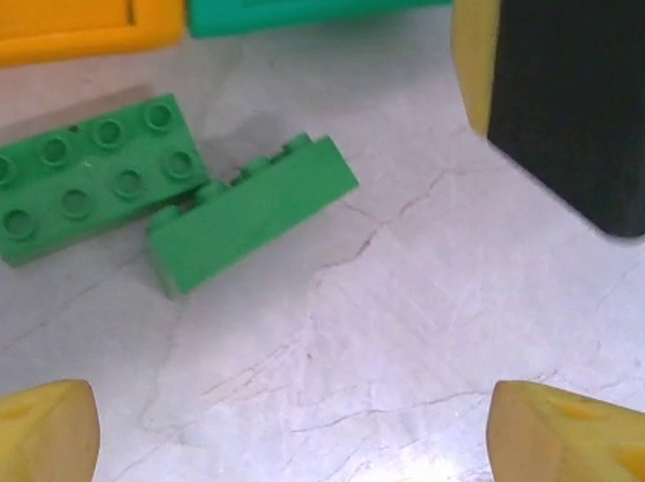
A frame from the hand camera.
Q: Say the depth of the flat green brick at [85, 196].
a. 13 inches
b. 7 inches
A: b
Q: lateral delta fingertips to the flat green brick at [85, 196]
a. right 2 inches
b. left 2 inches
A: b
Q: Is the tipped green brick at [252, 211] still farther away than 8 inches along the line the tool tip is pointing?
a. Yes
b. No
A: b
